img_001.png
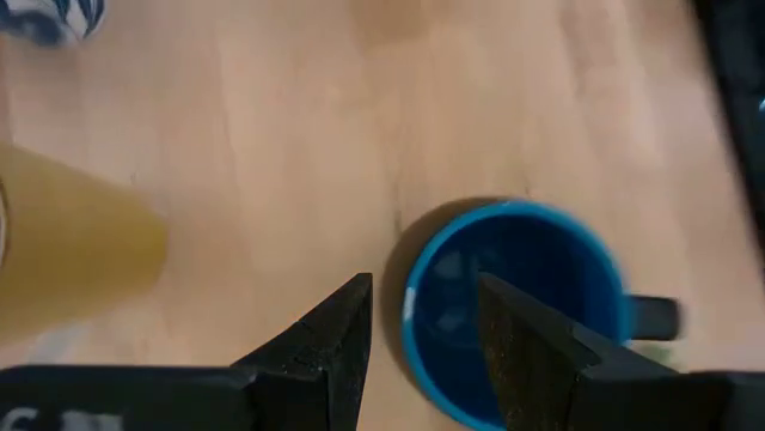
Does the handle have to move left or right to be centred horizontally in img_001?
left
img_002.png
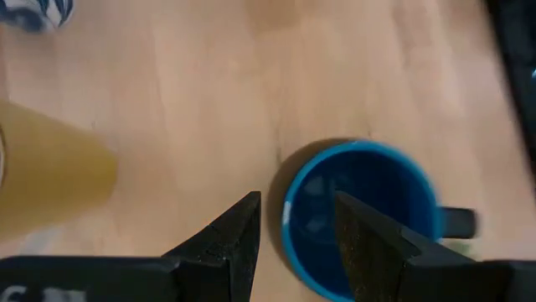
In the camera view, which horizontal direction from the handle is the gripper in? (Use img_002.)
left
